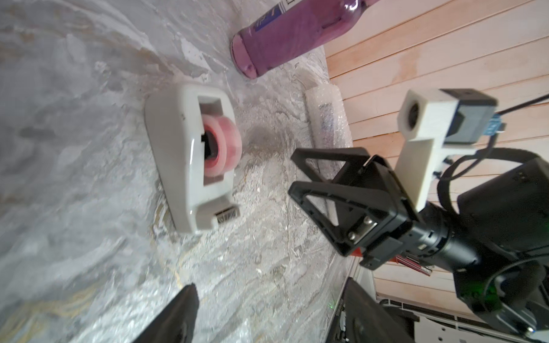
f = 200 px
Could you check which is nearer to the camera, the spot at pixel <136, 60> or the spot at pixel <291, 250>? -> The spot at pixel <136, 60> is closer to the camera.
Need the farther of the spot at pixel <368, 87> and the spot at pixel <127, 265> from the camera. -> The farther one is the spot at pixel <368, 87>.
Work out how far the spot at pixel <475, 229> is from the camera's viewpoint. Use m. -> About 0.183 m.
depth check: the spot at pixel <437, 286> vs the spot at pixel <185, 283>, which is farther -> The spot at pixel <437, 286> is more distant.
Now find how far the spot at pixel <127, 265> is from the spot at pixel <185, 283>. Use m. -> Around 0.053 m, point to point.
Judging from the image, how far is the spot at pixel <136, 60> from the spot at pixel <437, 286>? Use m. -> 0.897 m
